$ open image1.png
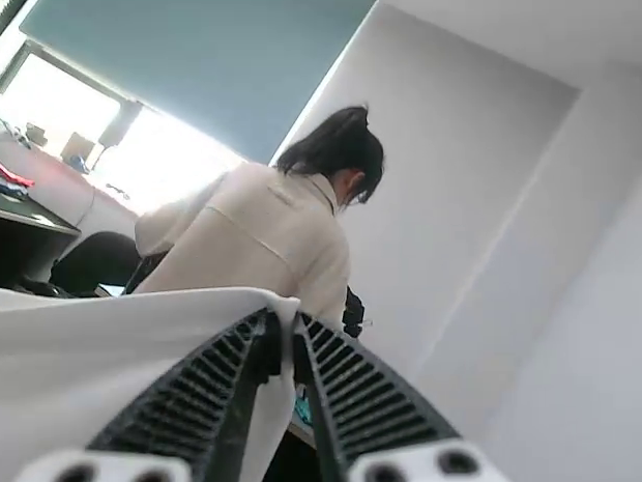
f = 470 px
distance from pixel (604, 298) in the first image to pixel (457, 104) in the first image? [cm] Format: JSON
{"estimate_cm": 85}
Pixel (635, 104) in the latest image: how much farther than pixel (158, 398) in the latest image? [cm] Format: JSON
{"estimate_cm": 150}
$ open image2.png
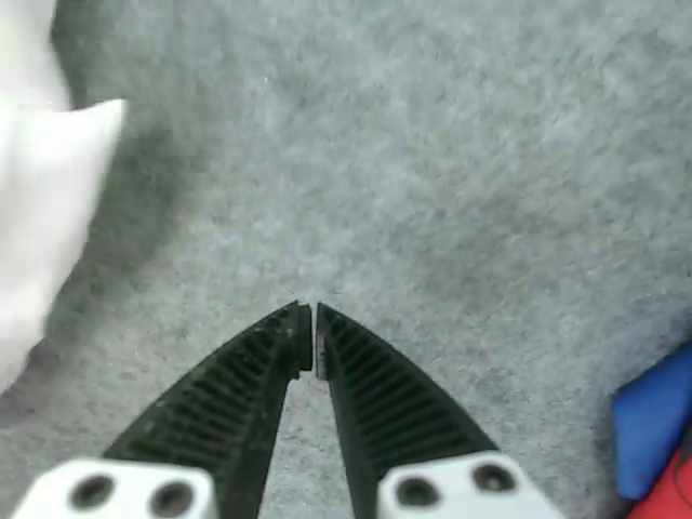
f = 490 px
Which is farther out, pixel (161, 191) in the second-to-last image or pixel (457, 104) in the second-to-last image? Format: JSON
{"estimate": "pixel (161, 191) in the second-to-last image"}
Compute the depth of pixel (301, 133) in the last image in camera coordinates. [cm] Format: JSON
{"estimate_cm": 13}
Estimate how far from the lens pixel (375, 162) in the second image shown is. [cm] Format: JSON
{"estimate_cm": 14}
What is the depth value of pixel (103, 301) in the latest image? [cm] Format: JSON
{"estimate_cm": 16}
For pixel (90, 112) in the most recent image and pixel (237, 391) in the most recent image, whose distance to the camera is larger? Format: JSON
{"estimate": "pixel (90, 112) in the most recent image"}
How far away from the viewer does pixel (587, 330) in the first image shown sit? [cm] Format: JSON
{"estimate_cm": 140}
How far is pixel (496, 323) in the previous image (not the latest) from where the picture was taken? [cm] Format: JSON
{"estimate_cm": 160}
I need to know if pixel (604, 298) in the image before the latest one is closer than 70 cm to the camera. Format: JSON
{"estimate": false}
